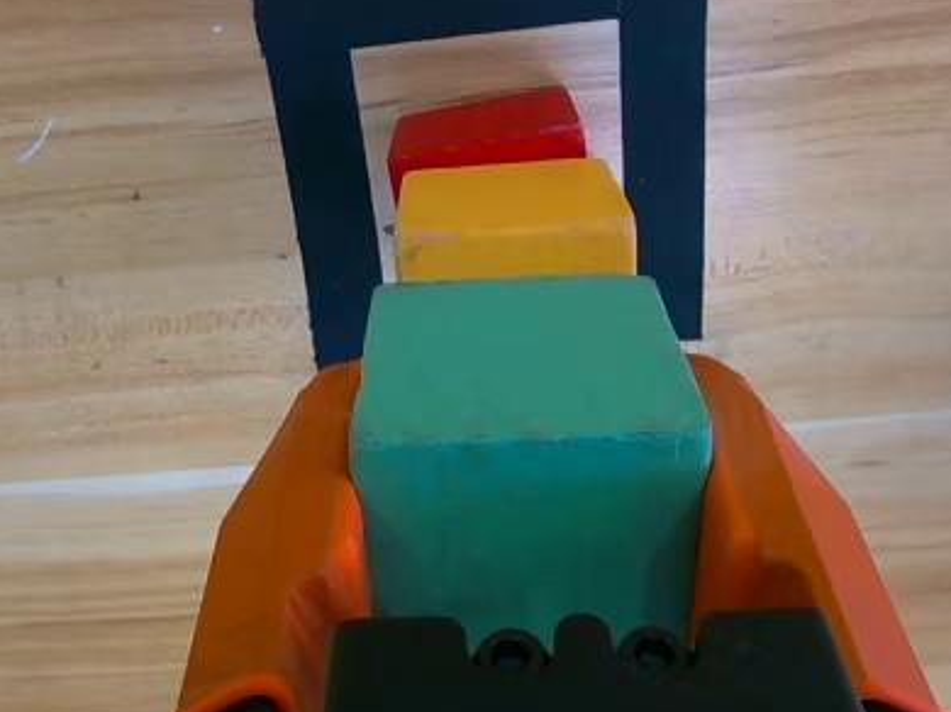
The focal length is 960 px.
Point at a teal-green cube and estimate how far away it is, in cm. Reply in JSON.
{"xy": [527, 418], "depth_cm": 11.2}
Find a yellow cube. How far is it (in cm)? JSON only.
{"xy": [549, 218], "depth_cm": 15.9}
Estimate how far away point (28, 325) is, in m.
0.254
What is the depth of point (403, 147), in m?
0.207
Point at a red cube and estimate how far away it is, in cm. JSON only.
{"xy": [535, 125], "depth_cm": 20.0}
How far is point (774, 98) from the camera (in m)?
0.227
